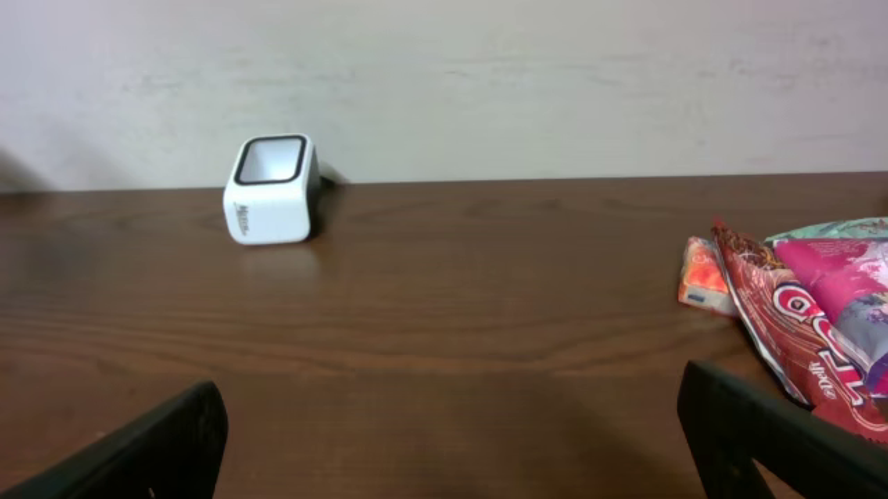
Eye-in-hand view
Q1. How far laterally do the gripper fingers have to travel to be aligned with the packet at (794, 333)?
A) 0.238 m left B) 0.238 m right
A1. B) 0.238 m right

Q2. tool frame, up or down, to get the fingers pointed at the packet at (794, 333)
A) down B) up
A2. A) down

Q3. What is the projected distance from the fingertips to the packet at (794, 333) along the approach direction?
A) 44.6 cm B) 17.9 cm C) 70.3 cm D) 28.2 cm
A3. B) 17.9 cm

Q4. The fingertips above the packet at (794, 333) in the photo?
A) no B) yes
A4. A) no

